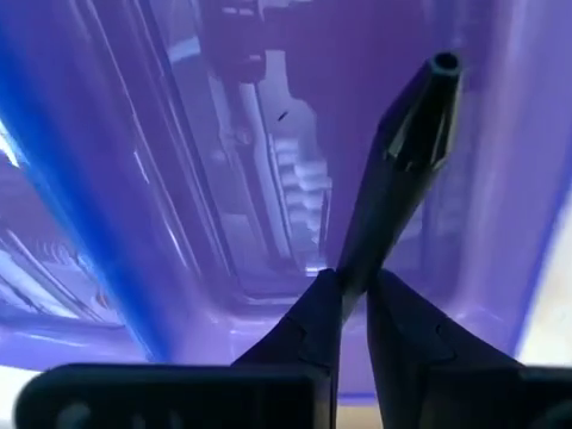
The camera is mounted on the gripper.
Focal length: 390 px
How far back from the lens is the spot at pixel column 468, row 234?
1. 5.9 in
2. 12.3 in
1
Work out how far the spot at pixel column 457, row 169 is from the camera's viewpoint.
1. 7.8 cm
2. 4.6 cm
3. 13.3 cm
3
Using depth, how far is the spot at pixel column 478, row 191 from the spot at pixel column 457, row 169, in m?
0.013 m
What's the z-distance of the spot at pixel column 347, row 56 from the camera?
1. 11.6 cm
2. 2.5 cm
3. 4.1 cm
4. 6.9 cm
1
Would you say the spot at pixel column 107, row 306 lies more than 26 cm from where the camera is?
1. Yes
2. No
2
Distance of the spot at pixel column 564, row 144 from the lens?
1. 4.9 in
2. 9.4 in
1
